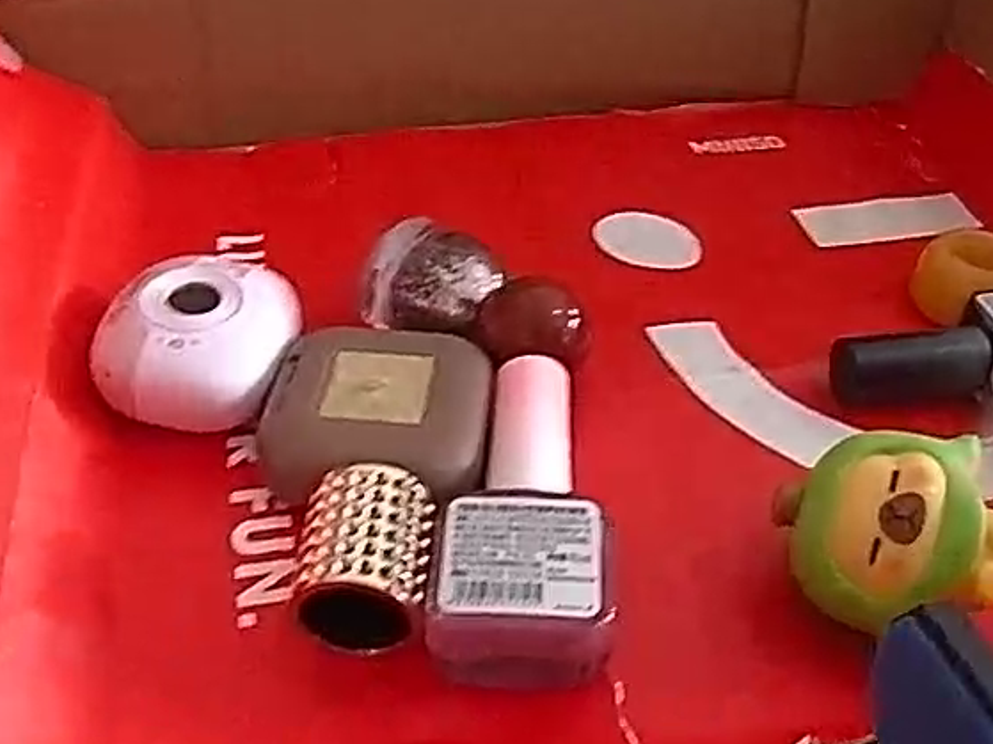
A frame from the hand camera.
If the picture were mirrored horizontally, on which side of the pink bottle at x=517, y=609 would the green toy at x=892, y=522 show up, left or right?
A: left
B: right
A
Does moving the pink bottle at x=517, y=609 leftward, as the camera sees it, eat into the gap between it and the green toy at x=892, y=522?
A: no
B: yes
A
